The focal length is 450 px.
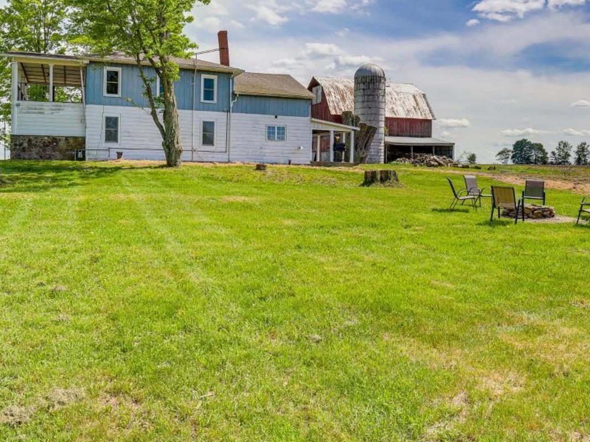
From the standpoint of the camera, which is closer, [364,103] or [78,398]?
[78,398]

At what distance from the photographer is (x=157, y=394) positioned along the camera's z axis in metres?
3.54

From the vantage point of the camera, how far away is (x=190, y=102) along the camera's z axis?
1062 inches

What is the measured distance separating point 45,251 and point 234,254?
10.3ft

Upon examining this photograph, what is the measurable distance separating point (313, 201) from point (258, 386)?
11095 millimetres

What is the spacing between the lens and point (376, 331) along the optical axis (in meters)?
5.06

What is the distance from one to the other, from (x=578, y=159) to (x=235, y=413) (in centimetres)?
5537

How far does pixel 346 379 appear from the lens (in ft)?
13.1

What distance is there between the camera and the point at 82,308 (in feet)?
16.2

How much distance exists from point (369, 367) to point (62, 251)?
5370mm

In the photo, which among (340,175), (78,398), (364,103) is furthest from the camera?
(364,103)

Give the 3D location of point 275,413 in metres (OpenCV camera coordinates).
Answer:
(-0.17, 1.39, 3.48)

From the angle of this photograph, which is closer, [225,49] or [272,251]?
[272,251]

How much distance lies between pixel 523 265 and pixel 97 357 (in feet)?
23.1

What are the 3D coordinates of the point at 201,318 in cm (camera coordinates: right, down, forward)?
(-105, 104, 496)

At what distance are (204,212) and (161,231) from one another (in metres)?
2.56

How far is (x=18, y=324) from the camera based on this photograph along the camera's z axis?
4.42 meters

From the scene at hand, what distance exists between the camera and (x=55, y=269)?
6.17 m

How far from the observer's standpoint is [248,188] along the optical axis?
1701cm

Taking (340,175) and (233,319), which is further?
(340,175)

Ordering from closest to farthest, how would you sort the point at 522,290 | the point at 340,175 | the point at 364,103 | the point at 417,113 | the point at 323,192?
1. the point at 522,290
2. the point at 323,192
3. the point at 340,175
4. the point at 364,103
5. the point at 417,113

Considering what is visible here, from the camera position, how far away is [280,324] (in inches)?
198

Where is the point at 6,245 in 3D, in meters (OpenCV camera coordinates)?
(-4.95, 0.42, 7.18)
